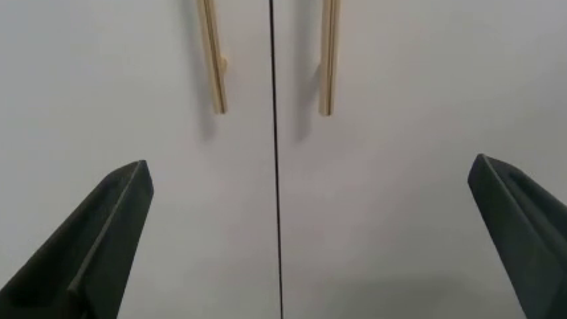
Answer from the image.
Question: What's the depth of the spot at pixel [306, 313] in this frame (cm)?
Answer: That's 52.4 centimeters.

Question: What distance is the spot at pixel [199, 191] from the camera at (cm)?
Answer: Around 37.3 centimeters.

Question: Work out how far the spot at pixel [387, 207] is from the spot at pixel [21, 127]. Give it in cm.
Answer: Roughly 30.5 centimeters.

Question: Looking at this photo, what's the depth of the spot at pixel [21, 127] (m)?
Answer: Close to 0.325 meters.

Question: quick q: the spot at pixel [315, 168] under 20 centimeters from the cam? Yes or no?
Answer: no

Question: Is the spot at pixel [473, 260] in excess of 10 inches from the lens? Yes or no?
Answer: yes

